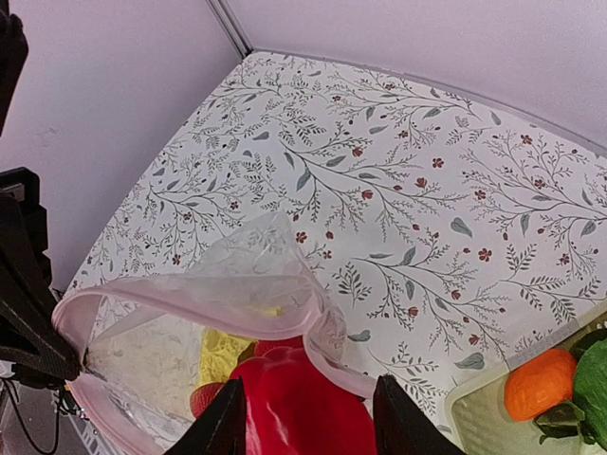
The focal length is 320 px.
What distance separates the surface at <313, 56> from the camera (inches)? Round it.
24
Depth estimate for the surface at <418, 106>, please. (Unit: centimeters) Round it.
46
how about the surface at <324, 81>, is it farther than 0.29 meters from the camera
yes
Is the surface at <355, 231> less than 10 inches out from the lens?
no
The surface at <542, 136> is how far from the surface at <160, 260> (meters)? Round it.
0.63
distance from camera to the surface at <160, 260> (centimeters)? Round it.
49
